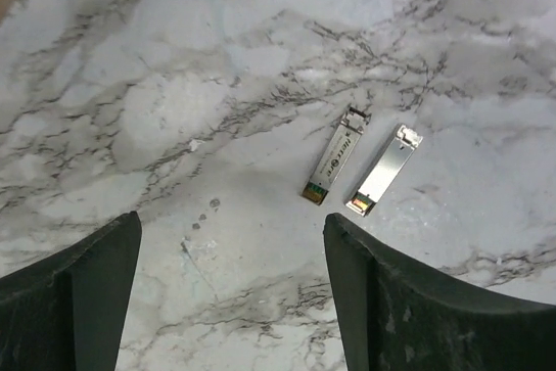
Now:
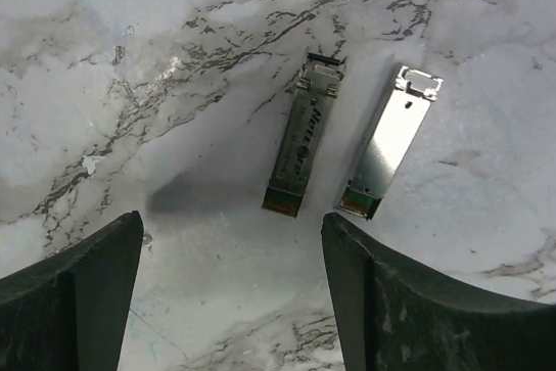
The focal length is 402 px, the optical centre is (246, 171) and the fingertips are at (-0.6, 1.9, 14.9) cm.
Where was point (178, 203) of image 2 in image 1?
[244, 182]
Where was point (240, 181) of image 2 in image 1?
[289, 175]
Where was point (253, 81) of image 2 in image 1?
[313, 115]
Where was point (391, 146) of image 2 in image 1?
[387, 172]
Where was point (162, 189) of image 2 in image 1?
[237, 171]
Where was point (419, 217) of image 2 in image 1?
[397, 222]
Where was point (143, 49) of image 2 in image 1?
[251, 82]
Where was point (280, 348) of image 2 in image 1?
[285, 302]
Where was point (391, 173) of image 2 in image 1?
[384, 189]
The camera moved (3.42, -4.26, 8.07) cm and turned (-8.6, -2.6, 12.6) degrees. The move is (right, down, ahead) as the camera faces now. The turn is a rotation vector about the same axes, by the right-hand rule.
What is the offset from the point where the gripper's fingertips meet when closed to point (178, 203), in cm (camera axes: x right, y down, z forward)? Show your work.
Same point in image 1: (244, 182)
Lens distortion: small
Without the rotation = (244, 182) rotated by (8.6, 2.6, -12.6) degrees = (258, 120)
Shift in y = 120 − 203 = -83 px
Pixels from centre = 120 − 171 = -51 px
Depth = (focal length × move down − pixels from centre × move ahead) / shift = (402 × (-4.26) − (-51) × 8.07) / (-83) = (-1712.52 − (-411.57)) / (-83) = -1300.95 / (-83) = 15.7 cm
Right of the camera = (x − centre x) × depth / focal length = (178 − 246) × 15.7 / 402 = -2.7 cm
Down from the camera = (y − centre y) × depth / focal length = (203 − 171) × 15.7 / 402 = 1.2 cm
From the fingertips = (right, down, depth) − fingertips = (-2.7, 1.2, 15.7) − (-0.6, 1.9, 14.9) = (-2.1, -0.7, 0.8) cm
Between the fingers? maybe
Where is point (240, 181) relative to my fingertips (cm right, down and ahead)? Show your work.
Same point in image 1: (289, 175)
Lens distortion: small
Without the rotation = (289, 175) rotated by (8.6, 2.6, -12.6) degrees = (301, 103)
Shift in y = 103 − 181 = -78 px
Pixels from centre = 103 − 171 = -68 px
Depth = (focal length × move down − pixels from centre × move ahead) / shift = (402 × (-4.26) − (-68) × 8.07) / (-78) = (-1712.52 − (-548.76)) / (-78) = -1163.76 / (-78) = 14.9 cm
Right of the camera = (x − centre x) × depth / focal length = (240 − 246) × 14.9 / 402 = -0.2 cm
Down from the camera = (y − centre y) × depth / focal length = (181 − 171) × 14.9 / 402 = 0.4 cm
From the fingertips = (right, down, depth) − fingertips = (-0.2, 0.4, 14.9) − (-0.6, 1.9, 14.9) = (0.4, -1.5, 0.0) cm
Between the fingers? maybe
